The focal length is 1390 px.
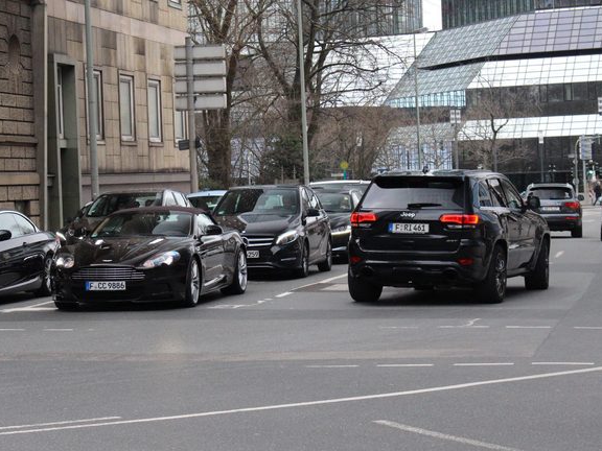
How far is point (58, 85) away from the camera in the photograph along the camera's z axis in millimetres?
37430

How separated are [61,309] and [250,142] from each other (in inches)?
2232

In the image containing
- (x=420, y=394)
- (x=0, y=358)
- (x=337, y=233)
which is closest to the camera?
(x=420, y=394)

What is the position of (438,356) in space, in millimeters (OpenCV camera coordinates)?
(1208, 1153, 12225)

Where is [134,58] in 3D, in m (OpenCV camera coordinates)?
(-5.01, -5.01, 41.82)

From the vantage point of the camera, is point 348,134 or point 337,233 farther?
point 348,134

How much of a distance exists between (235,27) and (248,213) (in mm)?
24565

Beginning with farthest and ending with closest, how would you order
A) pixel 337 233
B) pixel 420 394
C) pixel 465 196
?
pixel 337 233 → pixel 465 196 → pixel 420 394

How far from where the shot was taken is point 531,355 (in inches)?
478

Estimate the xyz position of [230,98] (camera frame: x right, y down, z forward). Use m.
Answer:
(-2.58, -4.64, 50.87)

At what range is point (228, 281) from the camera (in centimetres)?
2001

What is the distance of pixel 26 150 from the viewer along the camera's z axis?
3521 centimetres

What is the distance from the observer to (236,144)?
77220mm

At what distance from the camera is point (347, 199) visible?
30.2 m

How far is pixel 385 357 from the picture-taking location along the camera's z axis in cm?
1222

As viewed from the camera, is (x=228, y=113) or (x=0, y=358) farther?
(x=228, y=113)

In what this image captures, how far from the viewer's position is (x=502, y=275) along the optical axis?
1803cm

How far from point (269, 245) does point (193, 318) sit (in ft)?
23.4

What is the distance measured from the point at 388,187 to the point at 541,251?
3.54m

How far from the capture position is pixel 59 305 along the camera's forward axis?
1836 centimetres

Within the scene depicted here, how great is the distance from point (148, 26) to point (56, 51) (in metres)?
6.60

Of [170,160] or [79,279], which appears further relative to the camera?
[170,160]

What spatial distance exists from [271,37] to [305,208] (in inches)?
1182
